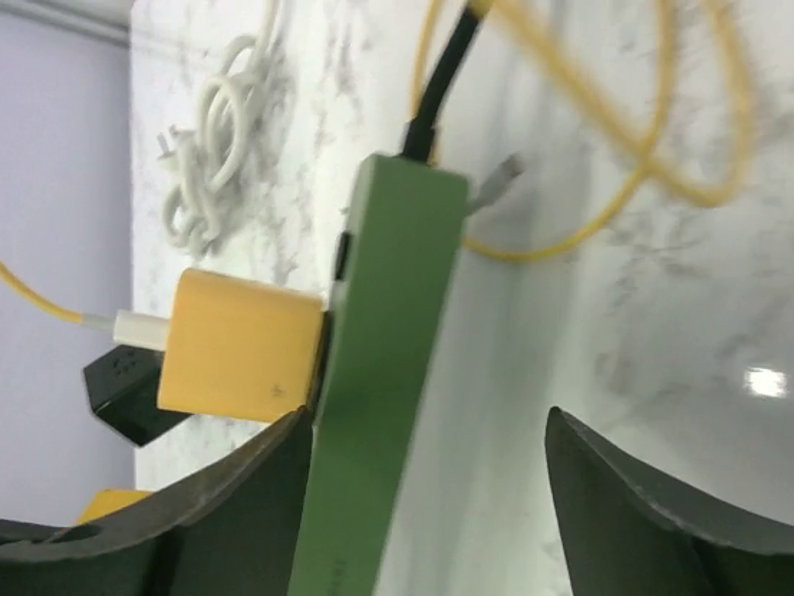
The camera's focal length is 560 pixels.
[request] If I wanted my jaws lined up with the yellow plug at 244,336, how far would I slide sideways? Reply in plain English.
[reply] Compared with the fingertips, the yellow plug at 244,336 sits off to the side by 53 millimeters left.
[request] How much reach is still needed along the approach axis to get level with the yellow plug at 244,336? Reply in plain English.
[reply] Along the gripper's pointing direction, the yellow plug at 244,336 lies ahead of the fingertips by 27 millimeters.
